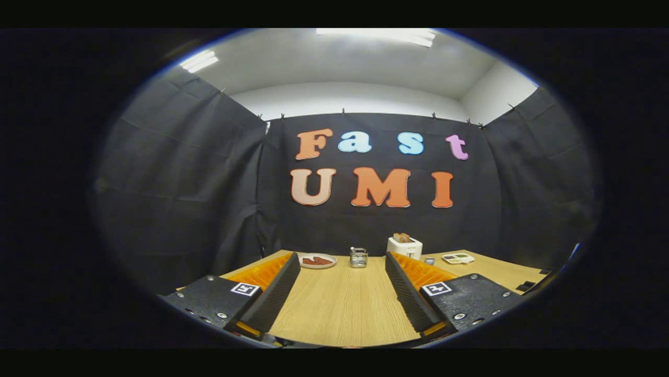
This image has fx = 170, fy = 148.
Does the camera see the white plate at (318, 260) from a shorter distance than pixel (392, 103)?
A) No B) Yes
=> B)
